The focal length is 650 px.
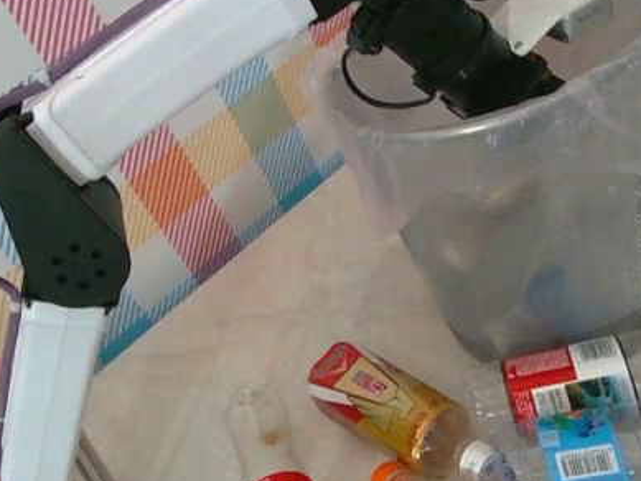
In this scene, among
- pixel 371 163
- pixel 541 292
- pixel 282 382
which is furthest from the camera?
pixel 282 382

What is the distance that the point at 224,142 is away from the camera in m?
0.919

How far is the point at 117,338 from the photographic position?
897mm

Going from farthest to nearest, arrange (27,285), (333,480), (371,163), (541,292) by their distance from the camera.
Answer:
1. (333,480)
2. (541,292)
3. (371,163)
4. (27,285)

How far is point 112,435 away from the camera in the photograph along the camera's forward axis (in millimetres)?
731

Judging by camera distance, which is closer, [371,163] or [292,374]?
[371,163]

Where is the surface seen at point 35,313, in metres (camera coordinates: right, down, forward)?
(-0.188, 0.048, 0.421)

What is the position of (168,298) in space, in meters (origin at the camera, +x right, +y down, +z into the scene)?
(-0.219, 0.085, 0.933)

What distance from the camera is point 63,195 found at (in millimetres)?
383

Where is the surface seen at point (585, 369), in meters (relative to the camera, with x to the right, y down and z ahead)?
(0.199, 0.097, 0.486)

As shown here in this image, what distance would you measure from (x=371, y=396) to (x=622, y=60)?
31.7 centimetres

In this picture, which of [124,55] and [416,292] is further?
[416,292]

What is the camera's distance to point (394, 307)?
0.708 m

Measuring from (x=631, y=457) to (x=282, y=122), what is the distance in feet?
2.239

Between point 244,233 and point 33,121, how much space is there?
0.617 m

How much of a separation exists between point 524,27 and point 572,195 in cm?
12.6

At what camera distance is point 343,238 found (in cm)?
84.1

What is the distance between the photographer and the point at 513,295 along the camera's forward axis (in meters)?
0.504

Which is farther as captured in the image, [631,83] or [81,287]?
[81,287]

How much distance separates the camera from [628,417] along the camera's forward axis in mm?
459

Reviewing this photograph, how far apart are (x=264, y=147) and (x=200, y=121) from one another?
0.115 m

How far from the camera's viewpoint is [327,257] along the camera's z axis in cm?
82.4

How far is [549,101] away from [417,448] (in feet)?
0.917
